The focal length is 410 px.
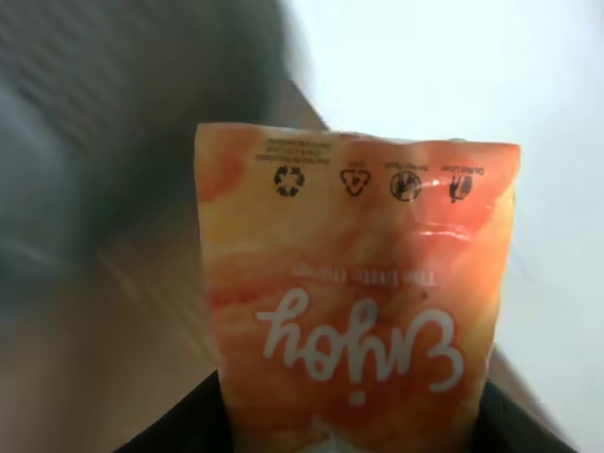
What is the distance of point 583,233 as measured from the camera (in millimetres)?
510

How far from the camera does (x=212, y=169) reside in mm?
69

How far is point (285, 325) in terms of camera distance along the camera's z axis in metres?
0.067

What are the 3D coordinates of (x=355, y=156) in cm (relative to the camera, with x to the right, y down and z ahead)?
(0.9, -1.1, 6.4)

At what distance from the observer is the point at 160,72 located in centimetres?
46.3

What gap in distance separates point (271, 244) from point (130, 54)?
17.99 inches

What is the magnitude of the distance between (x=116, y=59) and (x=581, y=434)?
3.741ft

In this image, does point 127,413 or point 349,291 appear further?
point 127,413

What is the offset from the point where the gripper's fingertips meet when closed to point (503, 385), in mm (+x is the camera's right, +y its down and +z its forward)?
(383, 276, 659)

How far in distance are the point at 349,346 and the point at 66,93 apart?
16.91 inches

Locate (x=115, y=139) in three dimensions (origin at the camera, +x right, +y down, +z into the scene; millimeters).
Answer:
(-182, -86, 419)

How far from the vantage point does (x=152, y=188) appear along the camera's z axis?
432mm

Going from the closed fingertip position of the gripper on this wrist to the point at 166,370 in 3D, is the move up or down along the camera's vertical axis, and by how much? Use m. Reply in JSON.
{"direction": "down", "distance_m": 0.104}

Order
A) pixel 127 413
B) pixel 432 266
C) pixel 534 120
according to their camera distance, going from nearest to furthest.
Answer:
pixel 432 266 < pixel 127 413 < pixel 534 120

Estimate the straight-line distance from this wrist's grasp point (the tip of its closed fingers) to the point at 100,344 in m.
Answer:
0.343

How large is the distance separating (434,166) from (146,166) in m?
0.412

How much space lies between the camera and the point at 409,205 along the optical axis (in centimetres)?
6.3

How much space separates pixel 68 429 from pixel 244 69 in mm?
425

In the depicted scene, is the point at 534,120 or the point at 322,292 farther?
the point at 534,120

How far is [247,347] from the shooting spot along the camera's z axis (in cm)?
6.8

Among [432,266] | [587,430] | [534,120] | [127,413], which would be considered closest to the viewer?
[432,266]

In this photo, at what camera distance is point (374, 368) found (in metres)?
0.064

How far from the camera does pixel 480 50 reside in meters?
0.423

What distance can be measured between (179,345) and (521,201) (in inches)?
17.97

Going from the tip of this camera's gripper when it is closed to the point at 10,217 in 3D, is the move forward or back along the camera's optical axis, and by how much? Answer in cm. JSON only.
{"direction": "forward", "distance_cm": 24.1}

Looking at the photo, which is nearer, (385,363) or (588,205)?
(385,363)

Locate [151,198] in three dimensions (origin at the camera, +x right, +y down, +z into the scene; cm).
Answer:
(-15.0, -2.9, 42.9)
